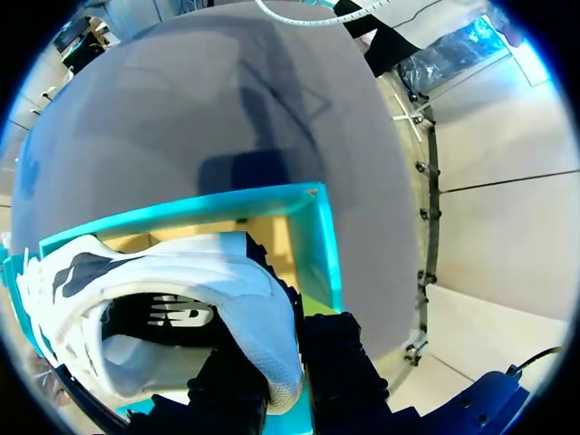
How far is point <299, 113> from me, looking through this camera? 275 millimeters
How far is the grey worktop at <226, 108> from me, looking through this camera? 256 millimeters
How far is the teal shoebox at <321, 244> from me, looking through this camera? 140 millimeters
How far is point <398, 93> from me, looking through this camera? 1238 millimeters
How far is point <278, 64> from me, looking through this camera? 271 millimeters
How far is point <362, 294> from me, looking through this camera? 288 millimeters
